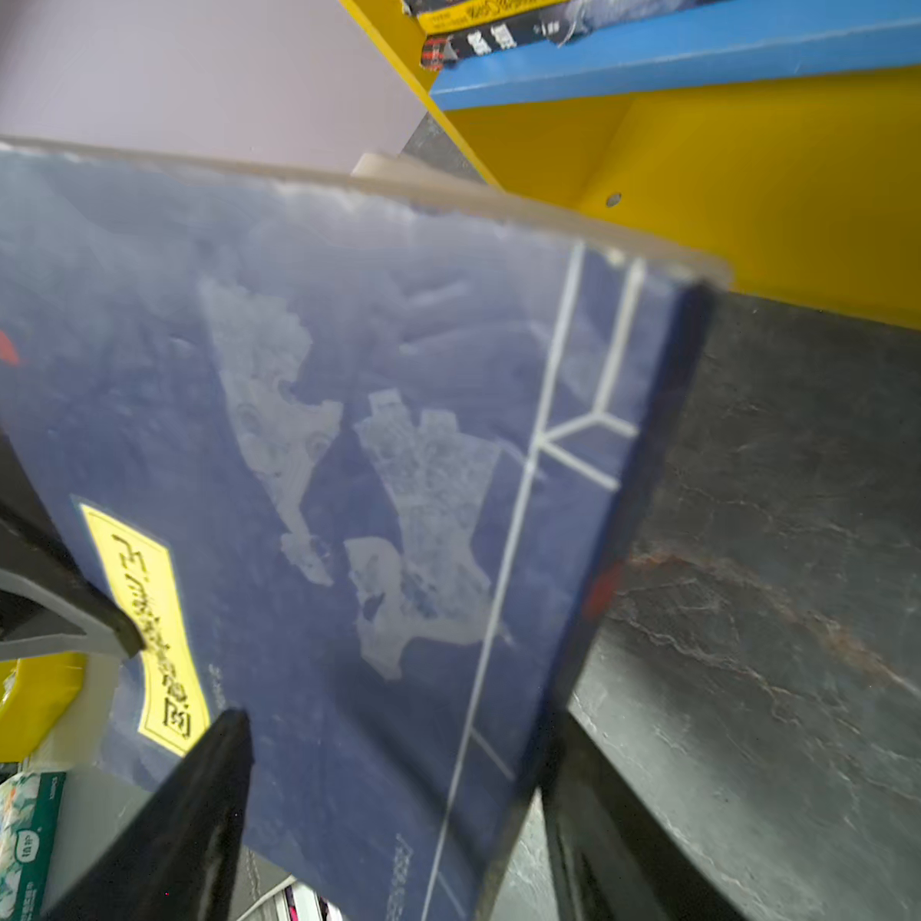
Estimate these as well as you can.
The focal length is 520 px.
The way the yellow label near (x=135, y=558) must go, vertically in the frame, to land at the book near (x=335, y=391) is up.
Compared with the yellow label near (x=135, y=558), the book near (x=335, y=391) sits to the right in the photo.
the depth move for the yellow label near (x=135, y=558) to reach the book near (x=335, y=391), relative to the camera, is closer
